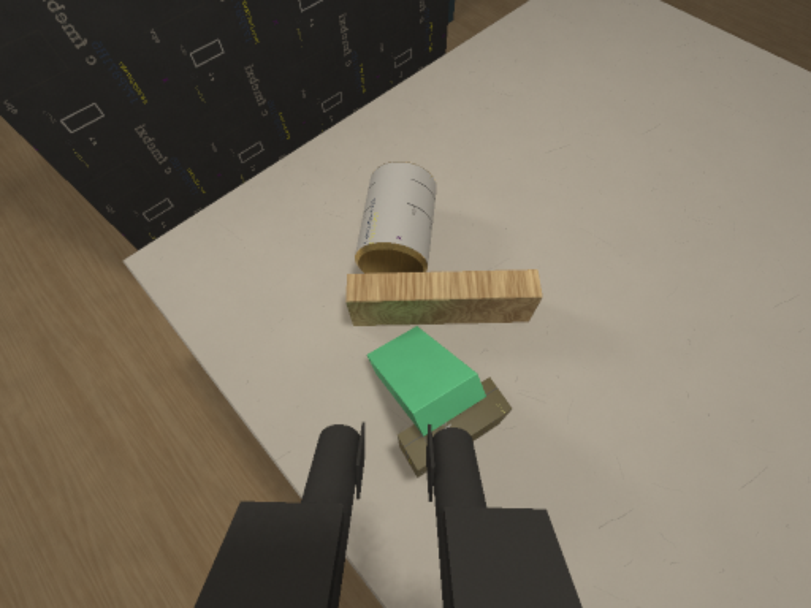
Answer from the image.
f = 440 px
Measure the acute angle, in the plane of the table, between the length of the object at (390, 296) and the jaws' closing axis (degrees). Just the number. 2
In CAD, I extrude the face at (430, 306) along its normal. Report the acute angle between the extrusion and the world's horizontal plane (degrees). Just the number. 2
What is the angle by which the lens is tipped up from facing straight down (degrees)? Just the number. 26
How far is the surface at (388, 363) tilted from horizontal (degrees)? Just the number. 42
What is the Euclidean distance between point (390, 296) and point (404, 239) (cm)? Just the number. 5.6
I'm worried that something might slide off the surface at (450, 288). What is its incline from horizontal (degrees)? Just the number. 0
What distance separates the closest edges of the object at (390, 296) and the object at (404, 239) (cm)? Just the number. 1.3
